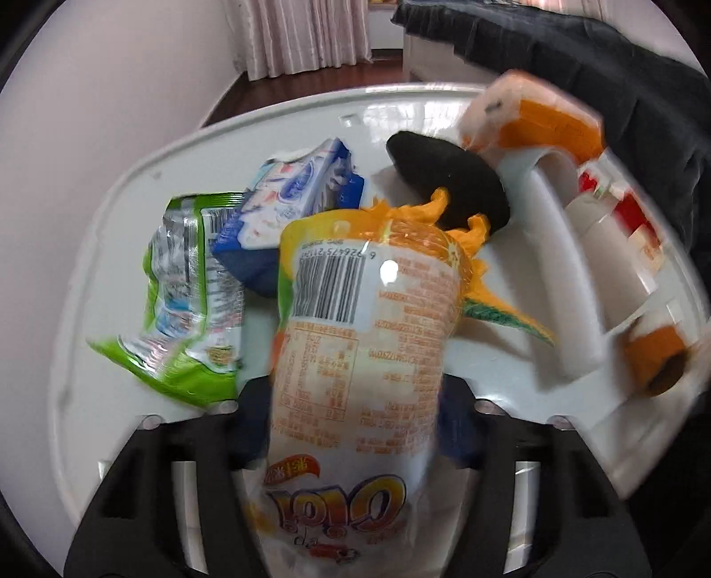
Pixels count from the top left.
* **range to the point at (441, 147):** 14.0 centimeters.
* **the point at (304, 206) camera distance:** 10.8 centimeters.
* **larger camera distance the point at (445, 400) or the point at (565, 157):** The point at (565, 157).
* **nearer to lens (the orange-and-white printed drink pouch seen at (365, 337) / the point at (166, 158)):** The orange-and-white printed drink pouch seen at (365, 337).
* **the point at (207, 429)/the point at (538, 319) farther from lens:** The point at (538, 319).
